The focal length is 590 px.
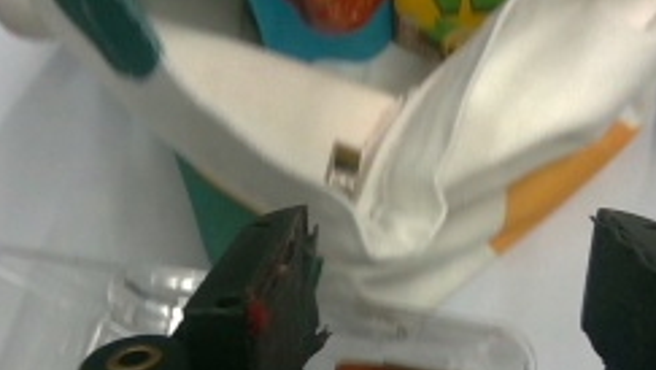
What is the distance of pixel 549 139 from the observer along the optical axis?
0.577 ft

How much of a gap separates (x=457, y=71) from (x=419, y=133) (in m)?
0.020

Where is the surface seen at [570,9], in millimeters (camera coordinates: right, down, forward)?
(76, -55, 180)

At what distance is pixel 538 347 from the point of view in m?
0.217

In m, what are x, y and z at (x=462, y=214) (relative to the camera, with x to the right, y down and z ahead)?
(0.048, 0.011, 0.205)

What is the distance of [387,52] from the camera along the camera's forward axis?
10.79 inches

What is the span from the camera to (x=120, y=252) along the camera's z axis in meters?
0.251

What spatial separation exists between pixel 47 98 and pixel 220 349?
246 mm

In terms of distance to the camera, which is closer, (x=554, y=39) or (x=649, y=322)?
(x=649, y=322)

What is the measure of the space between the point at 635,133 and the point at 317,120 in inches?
5.78

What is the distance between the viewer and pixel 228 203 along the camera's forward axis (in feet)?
0.778

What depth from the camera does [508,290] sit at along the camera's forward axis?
22.8cm

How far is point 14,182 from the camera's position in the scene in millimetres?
269

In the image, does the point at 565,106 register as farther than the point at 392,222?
Yes

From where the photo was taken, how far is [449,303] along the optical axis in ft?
0.751

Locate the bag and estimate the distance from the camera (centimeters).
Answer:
[419, 182], 14.9 centimeters

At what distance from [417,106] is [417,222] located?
47mm

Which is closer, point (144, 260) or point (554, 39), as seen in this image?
point (554, 39)
